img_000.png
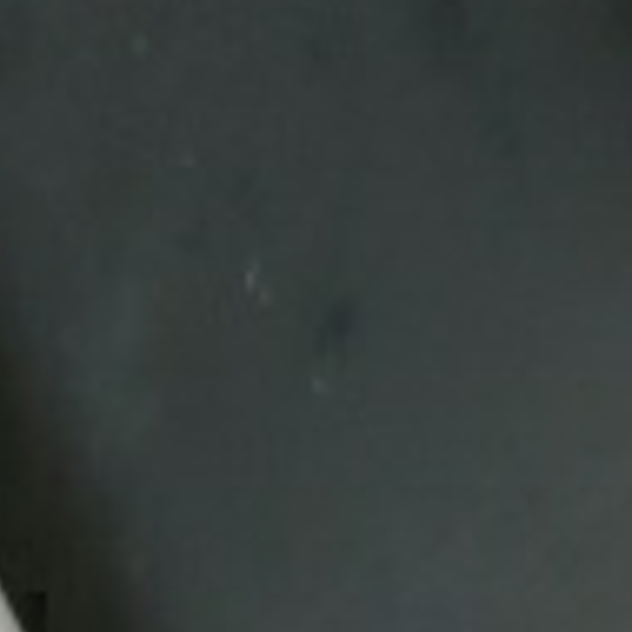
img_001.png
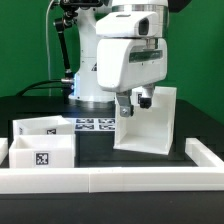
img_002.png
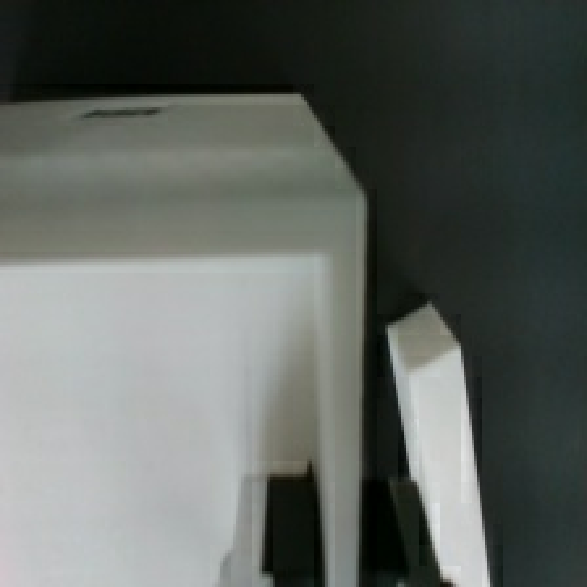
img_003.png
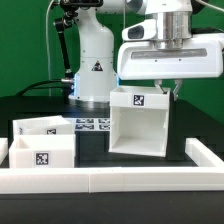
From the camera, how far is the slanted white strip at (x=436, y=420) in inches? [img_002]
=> 6.5 inches
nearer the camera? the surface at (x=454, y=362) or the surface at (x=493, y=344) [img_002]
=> The surface at (x=454, y=362)
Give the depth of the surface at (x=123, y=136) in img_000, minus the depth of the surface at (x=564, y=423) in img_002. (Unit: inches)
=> -1.1 inches
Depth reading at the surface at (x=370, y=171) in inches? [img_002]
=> 6.9 inches
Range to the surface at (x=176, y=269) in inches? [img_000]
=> 7.0 inches
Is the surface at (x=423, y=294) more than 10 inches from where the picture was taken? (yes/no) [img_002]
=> No
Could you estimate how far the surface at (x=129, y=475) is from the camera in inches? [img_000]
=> 7.3 inches
